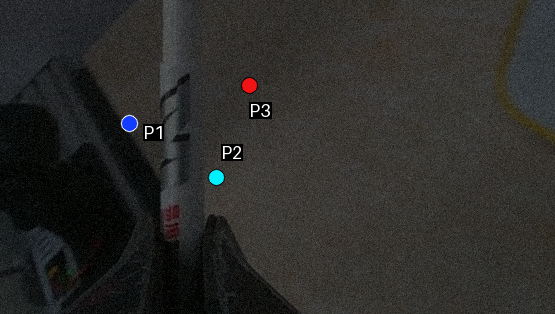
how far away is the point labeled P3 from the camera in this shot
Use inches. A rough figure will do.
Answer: 20
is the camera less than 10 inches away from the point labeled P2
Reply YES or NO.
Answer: NO
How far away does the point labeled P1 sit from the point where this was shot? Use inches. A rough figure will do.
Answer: 23
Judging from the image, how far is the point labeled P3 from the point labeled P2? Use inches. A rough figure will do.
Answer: 4
